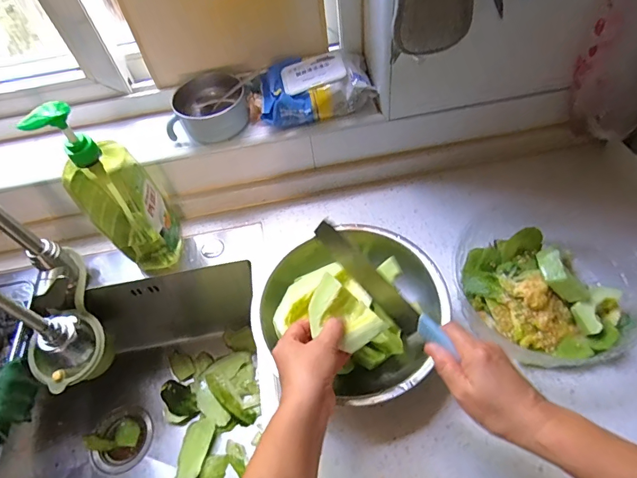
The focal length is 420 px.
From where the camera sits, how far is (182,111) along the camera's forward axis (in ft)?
2.12

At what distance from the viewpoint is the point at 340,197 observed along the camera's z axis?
28.64 inches

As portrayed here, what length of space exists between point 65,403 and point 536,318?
816 millimetres

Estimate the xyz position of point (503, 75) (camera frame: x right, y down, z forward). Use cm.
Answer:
(29.8, -26.4, 67.5)

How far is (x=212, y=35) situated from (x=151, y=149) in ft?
0.67

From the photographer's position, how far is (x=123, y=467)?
711 millimetres

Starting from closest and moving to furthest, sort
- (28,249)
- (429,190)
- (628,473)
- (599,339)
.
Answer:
(628,473), (599,339), (28,249), (429,190)

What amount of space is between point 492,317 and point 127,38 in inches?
27.01

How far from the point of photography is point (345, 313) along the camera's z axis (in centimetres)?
45.8

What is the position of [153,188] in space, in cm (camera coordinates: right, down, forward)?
(-24.2, -7.4, 61.4)

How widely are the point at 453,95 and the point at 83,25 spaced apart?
0.59 m

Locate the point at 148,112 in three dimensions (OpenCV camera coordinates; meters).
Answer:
(-0.284, -0.211, 0.698)

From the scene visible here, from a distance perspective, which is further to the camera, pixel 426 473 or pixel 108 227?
pixel 108 227

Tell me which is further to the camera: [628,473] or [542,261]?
[542,261]

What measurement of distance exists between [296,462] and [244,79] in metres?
0.54

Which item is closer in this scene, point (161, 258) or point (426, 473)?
point (426, 473)

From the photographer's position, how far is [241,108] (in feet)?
2.13

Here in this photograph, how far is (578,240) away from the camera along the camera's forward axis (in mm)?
606

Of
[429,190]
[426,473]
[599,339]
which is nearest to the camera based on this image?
[426,473]

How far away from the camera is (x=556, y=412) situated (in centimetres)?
34.1

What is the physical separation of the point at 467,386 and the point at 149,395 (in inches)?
24.53

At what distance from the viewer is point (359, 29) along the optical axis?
65.4cm

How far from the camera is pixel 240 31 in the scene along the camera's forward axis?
2.153ft
